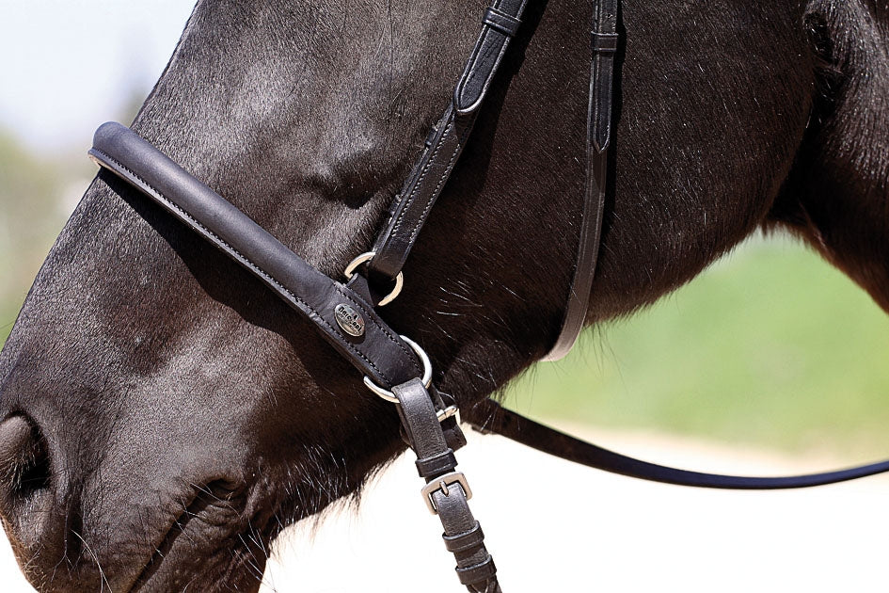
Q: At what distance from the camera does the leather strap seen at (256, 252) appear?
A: I'd estimate 24.8 inches.
